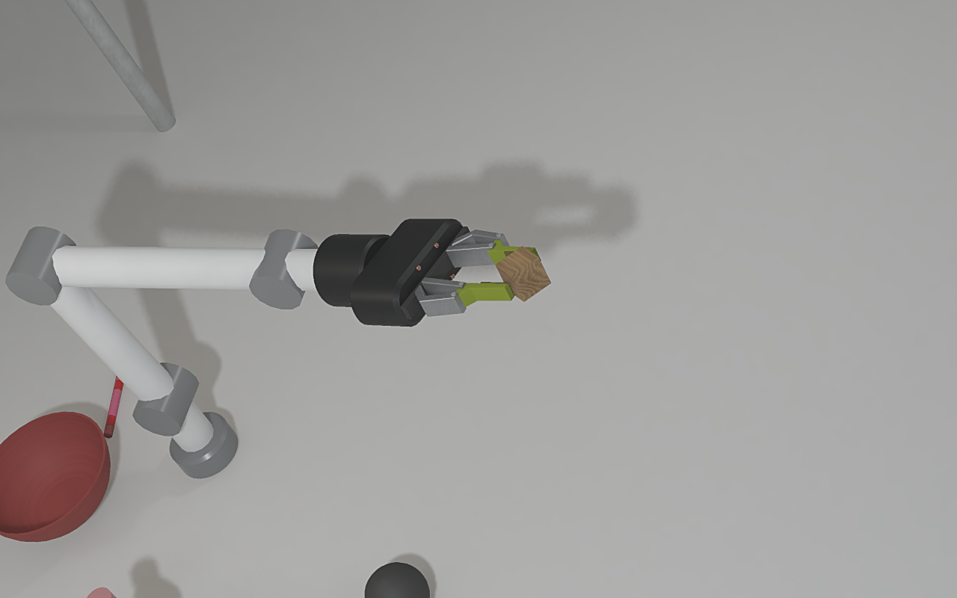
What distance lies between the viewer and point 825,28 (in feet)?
8.240

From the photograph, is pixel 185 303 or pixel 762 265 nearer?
pixel 762 265

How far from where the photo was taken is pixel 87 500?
7.905 feet

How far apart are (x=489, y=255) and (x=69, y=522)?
659 mm

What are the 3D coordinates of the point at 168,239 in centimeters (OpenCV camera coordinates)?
(-39.2, -7.5, 272.6)

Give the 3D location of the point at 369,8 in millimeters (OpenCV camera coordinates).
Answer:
(-144, -385, 2862)

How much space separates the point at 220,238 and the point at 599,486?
27.52 inches

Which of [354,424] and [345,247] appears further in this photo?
[354,424]

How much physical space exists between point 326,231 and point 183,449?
349 millimetres

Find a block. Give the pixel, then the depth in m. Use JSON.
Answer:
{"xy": [523, 273], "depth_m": 1.981}

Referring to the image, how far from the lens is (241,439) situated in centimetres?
245.9

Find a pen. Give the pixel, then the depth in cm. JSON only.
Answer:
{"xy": [113, 408], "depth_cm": 255.7}

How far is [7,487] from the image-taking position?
8.236 ft

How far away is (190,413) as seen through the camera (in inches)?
94.18

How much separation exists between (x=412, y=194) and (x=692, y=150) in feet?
1.163

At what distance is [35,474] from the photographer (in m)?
2.527

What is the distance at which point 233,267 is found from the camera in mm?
2178

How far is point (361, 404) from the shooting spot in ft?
7.945

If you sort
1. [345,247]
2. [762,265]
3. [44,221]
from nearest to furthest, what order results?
[345,247]
[762,265]
[44,221]
